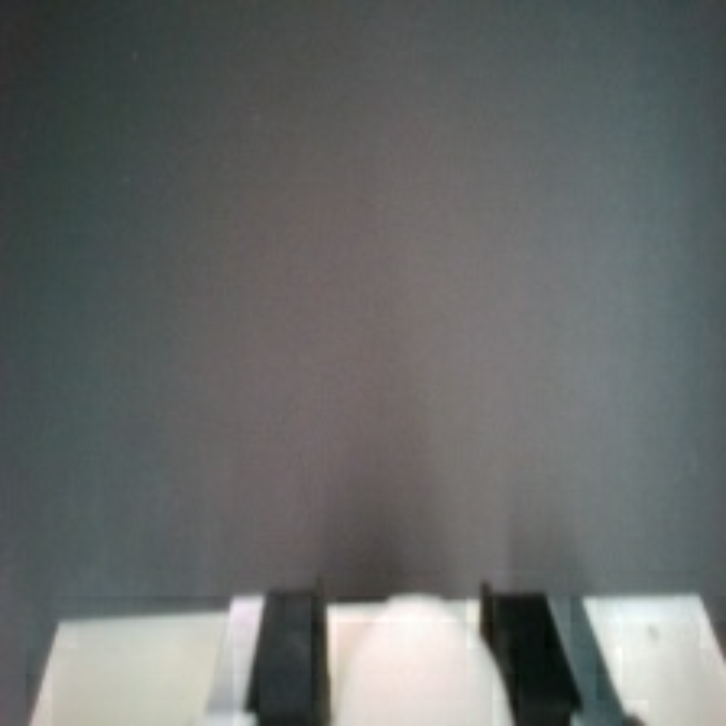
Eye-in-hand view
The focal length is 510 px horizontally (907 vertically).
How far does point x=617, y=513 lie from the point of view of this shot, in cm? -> 19.3 cm
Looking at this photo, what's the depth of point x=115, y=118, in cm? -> 19.8 cm
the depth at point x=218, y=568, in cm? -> 18.7 cm
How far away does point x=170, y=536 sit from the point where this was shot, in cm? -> 18.7 cm
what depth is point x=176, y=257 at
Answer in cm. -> 19.5 cm
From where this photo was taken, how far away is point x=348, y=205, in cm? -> 19.9 cm
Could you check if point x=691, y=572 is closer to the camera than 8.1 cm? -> no
